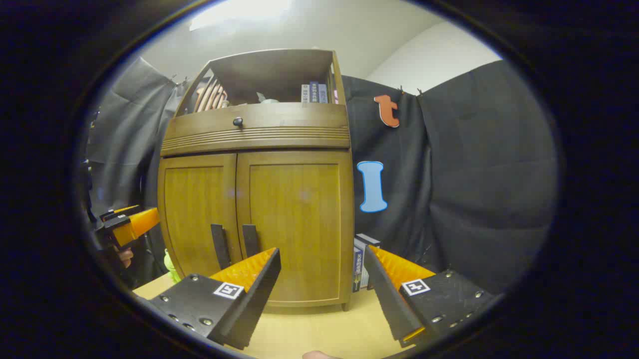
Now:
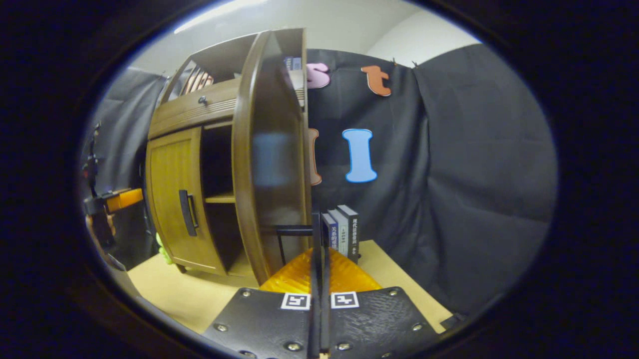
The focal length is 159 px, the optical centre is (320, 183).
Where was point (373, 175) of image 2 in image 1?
[384, 205]
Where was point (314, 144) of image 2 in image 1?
hidden
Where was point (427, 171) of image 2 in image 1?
[430, 198]
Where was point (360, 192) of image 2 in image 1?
[372, 221]
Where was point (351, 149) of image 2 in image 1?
[365, 181]
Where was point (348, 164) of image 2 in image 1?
[362, 195]
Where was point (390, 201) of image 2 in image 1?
[398, 227]
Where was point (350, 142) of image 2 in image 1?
[364, 174]
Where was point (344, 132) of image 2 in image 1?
[359, 165]
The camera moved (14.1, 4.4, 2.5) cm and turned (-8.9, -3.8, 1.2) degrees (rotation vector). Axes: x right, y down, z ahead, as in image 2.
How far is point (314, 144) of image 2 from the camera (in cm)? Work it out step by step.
Same point in image 1: hidden, so can't triangulate
Depth ≈ 78.4 cm
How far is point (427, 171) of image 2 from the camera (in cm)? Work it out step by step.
Same point in image 1: (430, 198)
Lens distortion: too large to triangulate
Depth ≈ 79.0 cm
